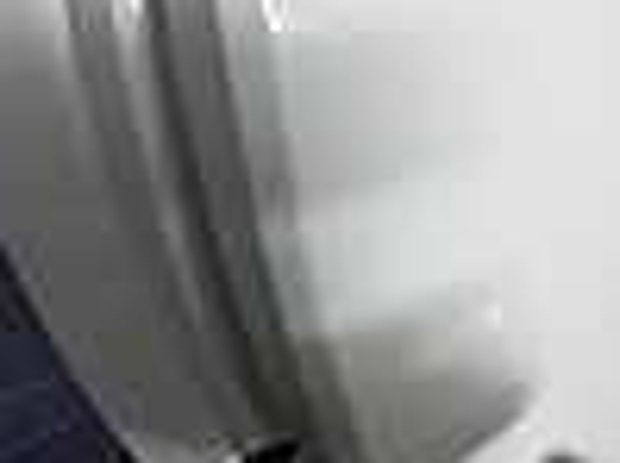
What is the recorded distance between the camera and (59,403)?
0.576m

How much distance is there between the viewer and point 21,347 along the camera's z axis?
548 millimetres

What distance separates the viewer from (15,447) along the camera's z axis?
55.6cm

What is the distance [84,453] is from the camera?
1.979 ft

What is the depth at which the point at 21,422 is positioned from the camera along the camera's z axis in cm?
55.6

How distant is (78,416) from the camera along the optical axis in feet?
1.938

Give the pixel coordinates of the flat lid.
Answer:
(522,165)
